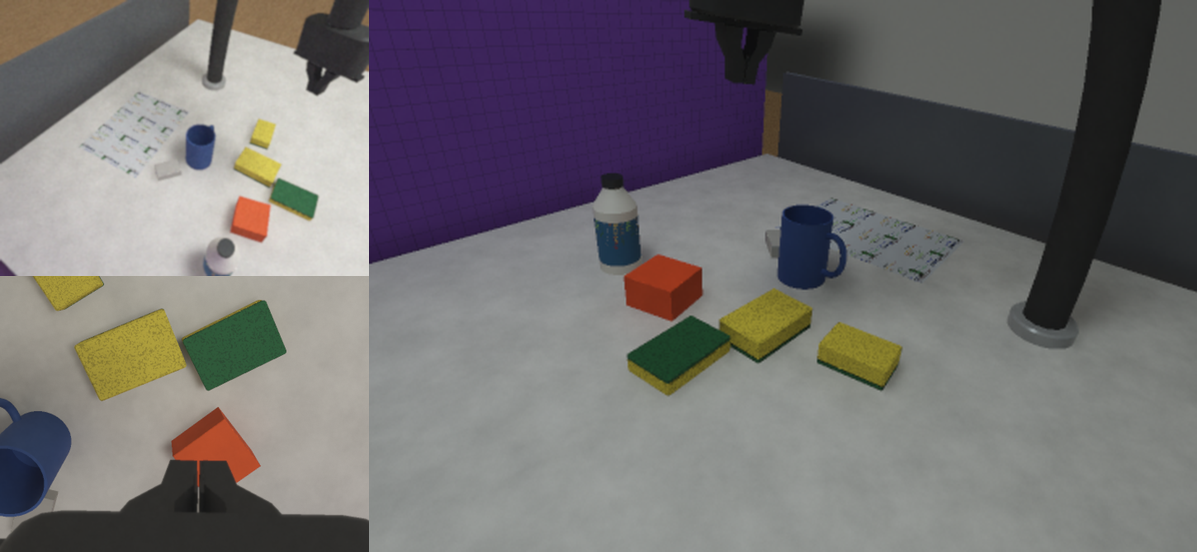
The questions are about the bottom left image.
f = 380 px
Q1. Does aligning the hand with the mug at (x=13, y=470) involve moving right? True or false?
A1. False.

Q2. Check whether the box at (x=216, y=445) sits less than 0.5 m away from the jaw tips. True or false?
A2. True.

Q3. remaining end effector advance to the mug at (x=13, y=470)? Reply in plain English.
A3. In the gripper's forward direction, the gap from the tips to the mug at (x=13, y=470) measures 26.5 cm.

